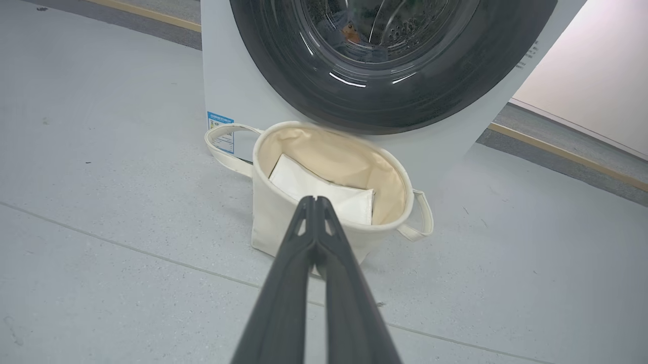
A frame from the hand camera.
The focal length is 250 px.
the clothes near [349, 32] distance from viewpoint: 52 cm
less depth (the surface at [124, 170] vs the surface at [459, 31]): The surface at [459, 31]
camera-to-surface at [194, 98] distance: 91 cm
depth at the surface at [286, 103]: 54 cm
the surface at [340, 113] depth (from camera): 49 cm
